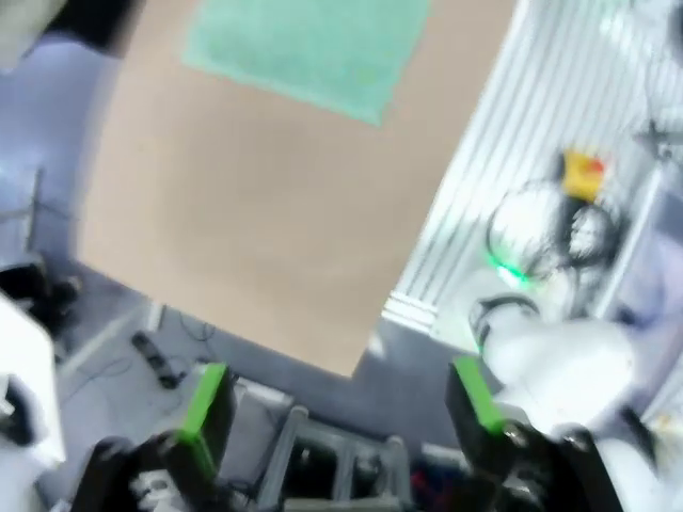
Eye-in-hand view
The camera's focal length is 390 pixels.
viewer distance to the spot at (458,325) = 75.7 centimeters
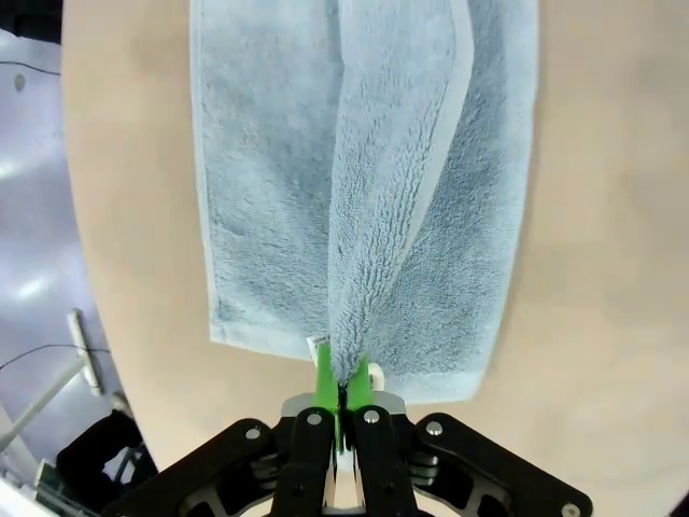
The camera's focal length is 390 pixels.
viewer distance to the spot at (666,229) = 17.4 centimeters
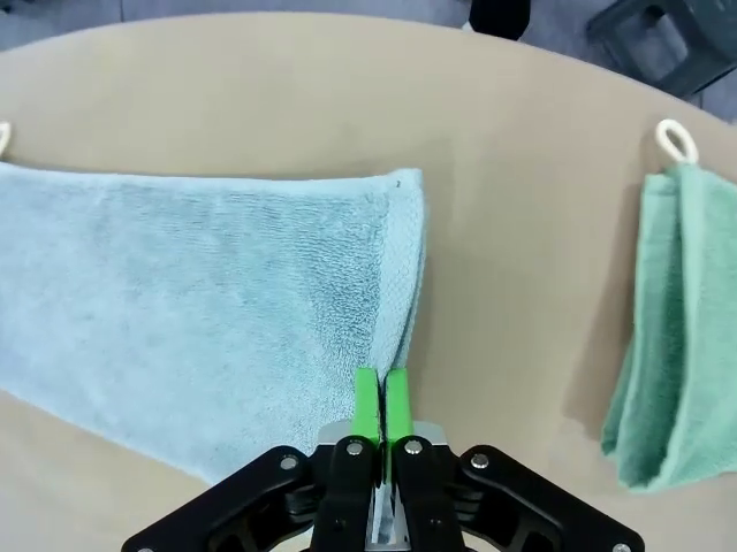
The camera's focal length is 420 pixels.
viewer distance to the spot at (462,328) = 20.6 centimeters
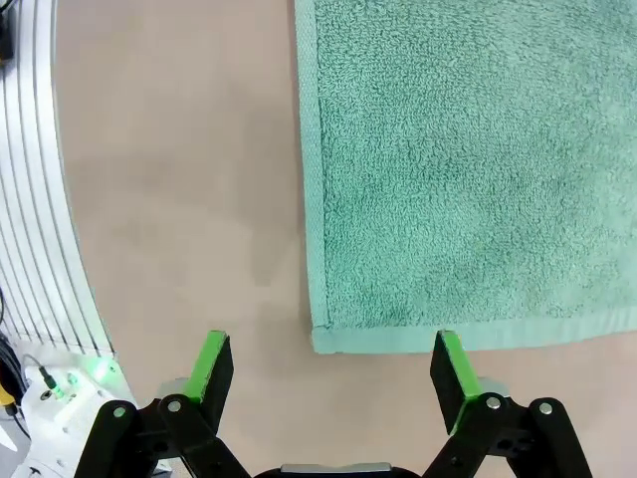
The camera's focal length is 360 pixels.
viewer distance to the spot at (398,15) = 11.6 centimeters
